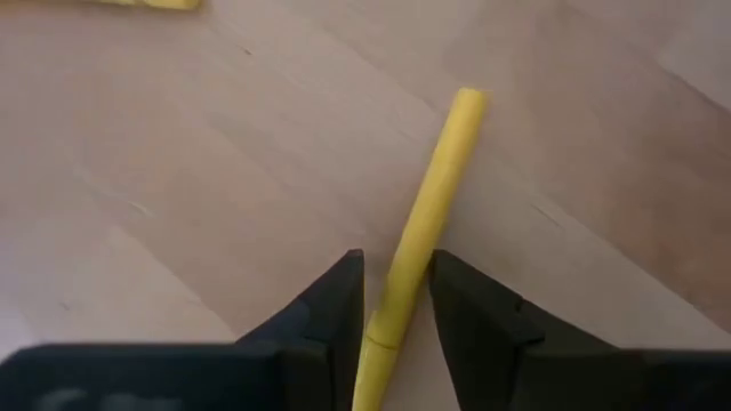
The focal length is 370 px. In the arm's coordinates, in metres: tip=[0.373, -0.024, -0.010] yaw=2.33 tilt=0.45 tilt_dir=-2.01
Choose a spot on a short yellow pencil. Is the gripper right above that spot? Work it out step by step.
Short yellow pencil: at (390, 320)
Spot straight below the gripper: (400, 266)
Offset right in the picture ≈ -0.002 m
Offset up in the picture ≈ -0.014 m
Picture right, in the arm's axes = (cos(yaw), sin(yaw)) = (cos(2.33), sin(2.33)) = (-0.688, 0.725)
Picture up, in the arm's axes = (-sin(yaw), cos(yaw)) = (-0.725, -0.688)
Move = offset right * picture right + offset up * picture up = -0.002 * (-0.688, 0.725) + (-0.014) * (-0.725, -0.688) = (0.012, 0.008) m
New position = tip + move = (0.373, -0.024) + (0.012, 0.008) = (0.385, -0.016) m
Distance to move = sqrt(0.012^2 + 0.008^2) = 0.014 m
Lined up (within 0.02 m)? 0.014 < 0.02, so yes
